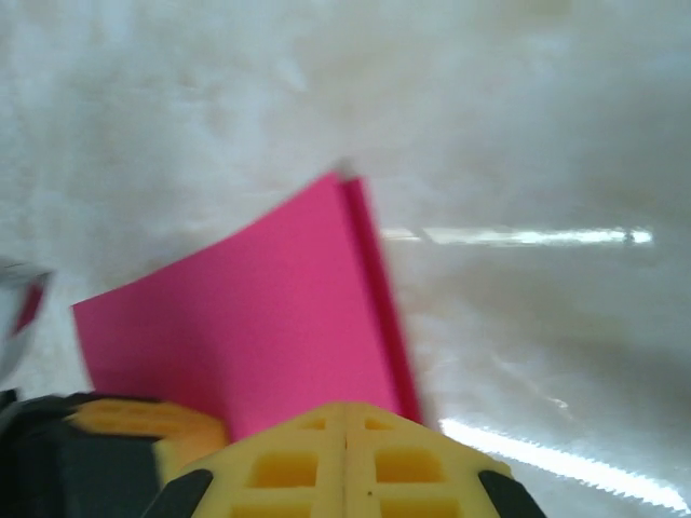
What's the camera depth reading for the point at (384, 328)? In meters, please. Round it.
0.14 m.
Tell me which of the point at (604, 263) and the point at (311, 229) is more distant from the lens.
The point at (311, 229).
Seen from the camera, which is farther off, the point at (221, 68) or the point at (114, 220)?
The point at (114, 220).
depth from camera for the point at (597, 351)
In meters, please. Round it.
0.10 m.
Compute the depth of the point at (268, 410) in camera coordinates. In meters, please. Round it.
0.18 m.
